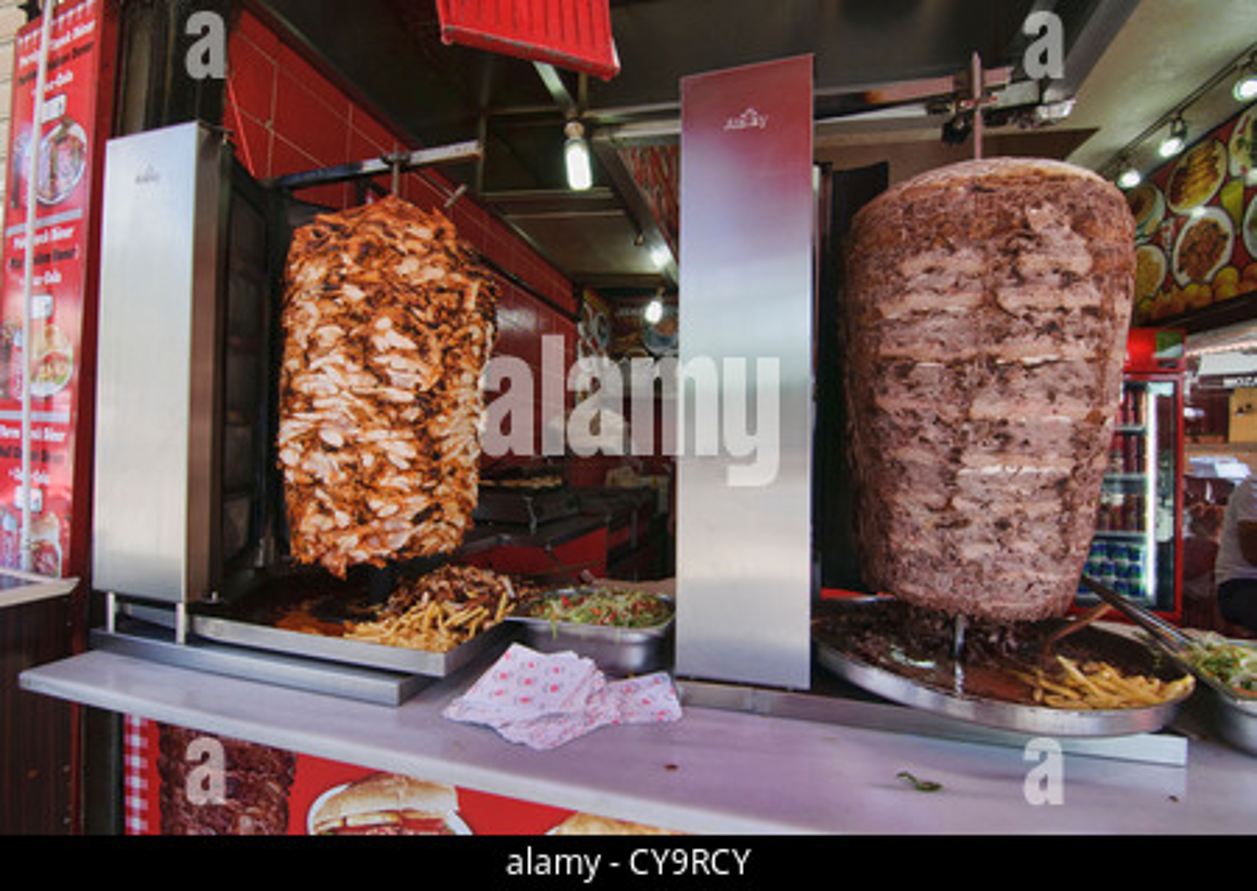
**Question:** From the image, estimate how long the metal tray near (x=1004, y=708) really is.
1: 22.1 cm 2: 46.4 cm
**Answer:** 2: 46.4 cm

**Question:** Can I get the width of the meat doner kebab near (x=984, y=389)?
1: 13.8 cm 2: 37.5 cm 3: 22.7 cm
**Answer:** 2: 37.5 cm

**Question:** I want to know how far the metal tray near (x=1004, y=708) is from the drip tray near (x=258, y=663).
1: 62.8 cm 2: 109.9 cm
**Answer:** 2: 109.9 cm

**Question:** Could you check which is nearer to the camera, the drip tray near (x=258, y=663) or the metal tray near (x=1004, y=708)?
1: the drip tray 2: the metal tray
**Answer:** 2: the metal tray

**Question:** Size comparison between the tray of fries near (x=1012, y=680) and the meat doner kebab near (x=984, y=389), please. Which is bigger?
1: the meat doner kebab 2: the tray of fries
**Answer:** 1: the meat doner kebab

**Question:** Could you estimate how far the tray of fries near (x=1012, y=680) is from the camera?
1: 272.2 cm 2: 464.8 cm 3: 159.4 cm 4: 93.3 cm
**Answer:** 4: 93.3 cm

